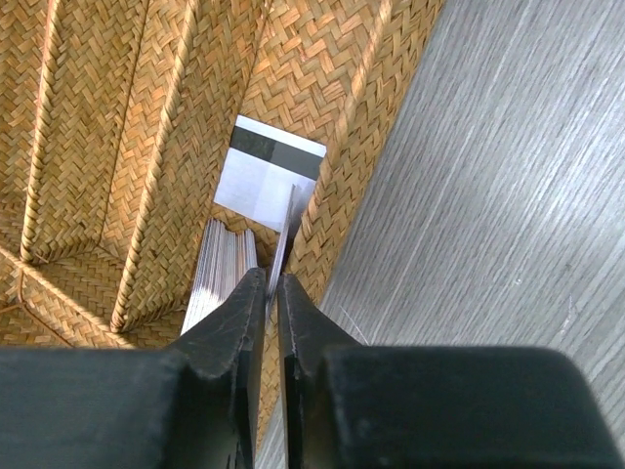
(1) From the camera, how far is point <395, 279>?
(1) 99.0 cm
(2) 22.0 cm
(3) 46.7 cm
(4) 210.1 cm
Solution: 2
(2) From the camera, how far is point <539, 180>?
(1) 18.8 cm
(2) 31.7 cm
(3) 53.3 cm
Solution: 1
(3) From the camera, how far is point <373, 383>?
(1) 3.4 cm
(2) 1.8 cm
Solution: 1
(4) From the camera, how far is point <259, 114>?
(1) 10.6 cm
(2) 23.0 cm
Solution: 2
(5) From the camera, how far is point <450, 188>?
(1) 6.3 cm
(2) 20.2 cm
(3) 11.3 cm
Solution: 2
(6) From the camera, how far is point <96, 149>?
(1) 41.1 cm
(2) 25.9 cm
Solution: 2
